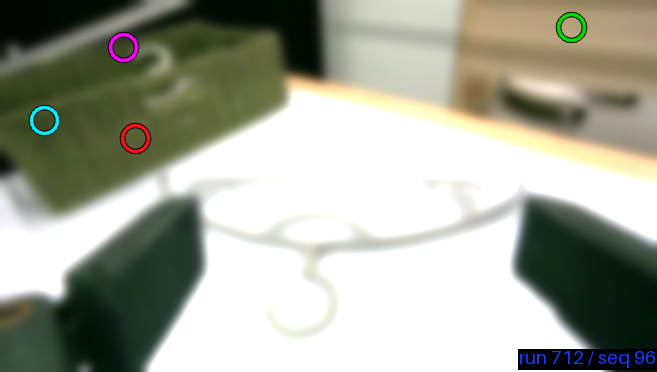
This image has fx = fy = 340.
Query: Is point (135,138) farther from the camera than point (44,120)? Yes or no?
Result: Yes
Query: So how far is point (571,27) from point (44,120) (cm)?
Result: 144.1 cm
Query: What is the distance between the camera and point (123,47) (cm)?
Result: 59.8 cm
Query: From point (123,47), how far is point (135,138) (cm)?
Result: 28.0 cm
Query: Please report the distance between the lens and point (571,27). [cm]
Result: 113.3 cm
